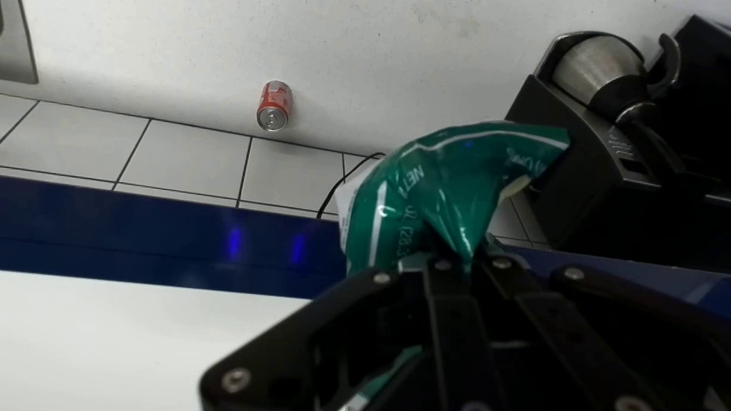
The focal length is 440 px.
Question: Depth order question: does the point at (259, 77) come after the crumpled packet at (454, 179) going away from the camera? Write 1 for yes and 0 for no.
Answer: 1

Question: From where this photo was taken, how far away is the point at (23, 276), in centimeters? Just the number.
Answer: 23.9

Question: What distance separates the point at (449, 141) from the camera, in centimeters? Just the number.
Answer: 14.6

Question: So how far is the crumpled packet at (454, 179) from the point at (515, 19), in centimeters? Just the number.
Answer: 79.5

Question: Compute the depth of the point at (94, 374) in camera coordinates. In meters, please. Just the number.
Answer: 0.307

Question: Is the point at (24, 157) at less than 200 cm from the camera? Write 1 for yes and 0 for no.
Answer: 1

